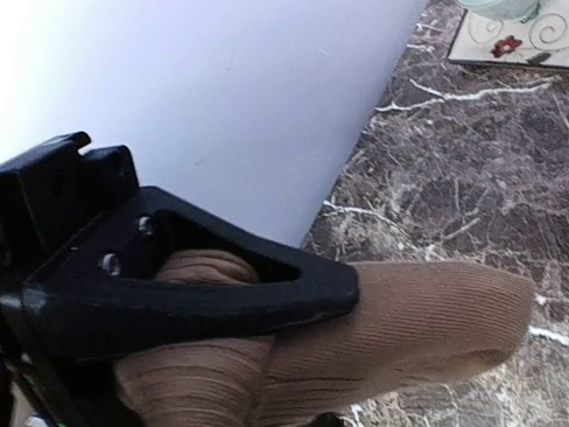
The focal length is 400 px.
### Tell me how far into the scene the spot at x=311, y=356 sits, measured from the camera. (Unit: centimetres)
9.9 cm

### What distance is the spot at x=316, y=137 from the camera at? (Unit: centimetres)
62.0 cm

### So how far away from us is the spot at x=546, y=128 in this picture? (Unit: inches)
12.8 in

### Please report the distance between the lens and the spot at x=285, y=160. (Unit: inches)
24.0 in

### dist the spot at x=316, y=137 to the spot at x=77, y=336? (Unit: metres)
0.571 m

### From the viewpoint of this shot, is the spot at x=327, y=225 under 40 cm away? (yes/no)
No

